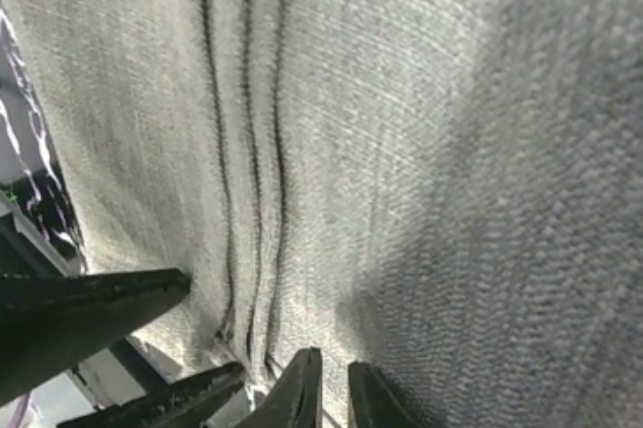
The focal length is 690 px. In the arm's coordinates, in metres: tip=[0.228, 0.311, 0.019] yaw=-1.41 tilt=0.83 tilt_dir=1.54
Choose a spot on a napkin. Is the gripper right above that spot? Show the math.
Napkin: pixel (508, 117)
Going straight down, the gripper lands at: (340, 364)
Gap right in the image ≈ 0.031 m
Gap up in the image ≈ 0.073 m
Image right, in the arm's axes = (cos(yaw), sin(yaw)) = (cos(-1.41), sin(-1.41)) = (0.160, -0.987)
Image up, in the arm's axes = (-sin(yaw), cos(yaw)) = (0.987, 0.160)
Move = gap right × image right + gap up × image up = 0.031 × (0.160, -0.987) + 0.073 × (0.987, 0.160) = (0.077, -0.019) m
New position = tip + move = (0.228, 0.311) + (0.077, -0.019) = (0.305, 0.292) m
Distance to move = √(0.077² + (-0.019)²) = 0.079 m
Lined up (within 0.02 m)? 0.079 ≥ 0.02, so no
